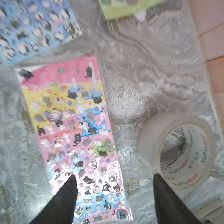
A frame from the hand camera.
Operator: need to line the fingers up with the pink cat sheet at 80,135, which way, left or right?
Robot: Left.
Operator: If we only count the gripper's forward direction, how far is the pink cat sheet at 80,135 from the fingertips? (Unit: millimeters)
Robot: Approx. 78 mm.
